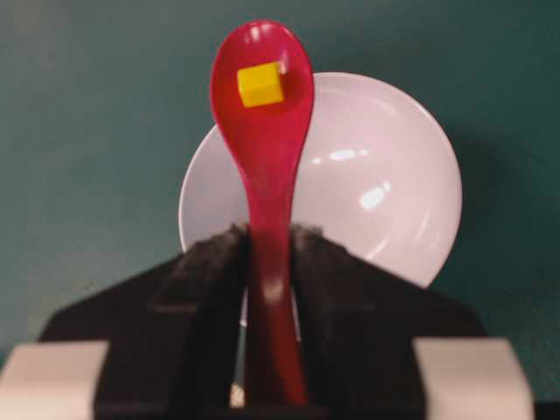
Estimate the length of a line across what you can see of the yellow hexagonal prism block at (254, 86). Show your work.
True size ≈ 1.3 cm
Opposite edges: (238, 90), (280, 81)
Size in the image = sqrt((280 - 238)^2 + (90 - 81)^2) = 43 px
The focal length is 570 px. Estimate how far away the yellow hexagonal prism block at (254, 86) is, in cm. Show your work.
Distance from the camera = focal length * true size / size in the image = 570 * 1.3 / 43 = 17.2 cm
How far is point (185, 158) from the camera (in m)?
0.42
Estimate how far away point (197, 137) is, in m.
0.42
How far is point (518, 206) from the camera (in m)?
0.34
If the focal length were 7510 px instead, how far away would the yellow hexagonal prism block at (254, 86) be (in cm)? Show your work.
Distance from the camera = focal length * true size / size in the image = 7510 * 1.3 / 43 = 227.0 cm
